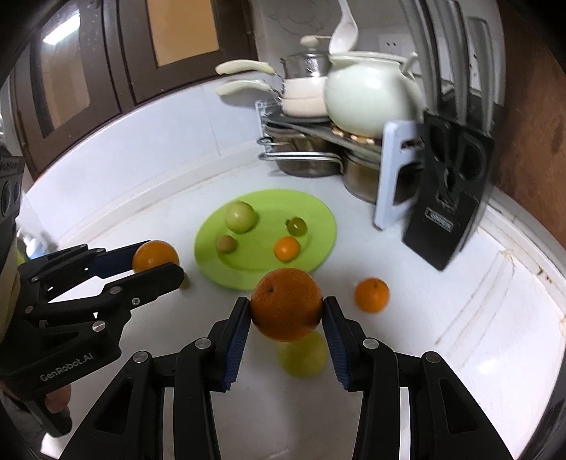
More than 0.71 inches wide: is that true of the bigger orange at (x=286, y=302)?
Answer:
Yes.
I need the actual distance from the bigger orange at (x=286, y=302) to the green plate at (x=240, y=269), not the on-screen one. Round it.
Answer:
My estimate is 8 inches.
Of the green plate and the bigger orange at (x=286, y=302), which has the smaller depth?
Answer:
The bigger orange, by the look of it.
